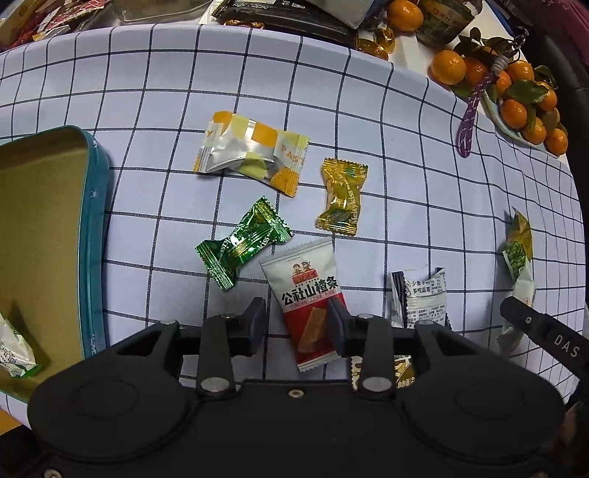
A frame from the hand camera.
### distance from camera to the point at (367, 203)? Round it. Write numbers in words.
Twenty centimetres

### Check whether the camera can see a red-white packet.
Yes

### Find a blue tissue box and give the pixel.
Not found

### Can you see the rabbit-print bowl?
No

### What depth would a depth sensor at the camera report for the green candy at (243, 246)? Round it. Write numbers in words.
Sixteen centimetres

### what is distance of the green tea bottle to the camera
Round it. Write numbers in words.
Not found

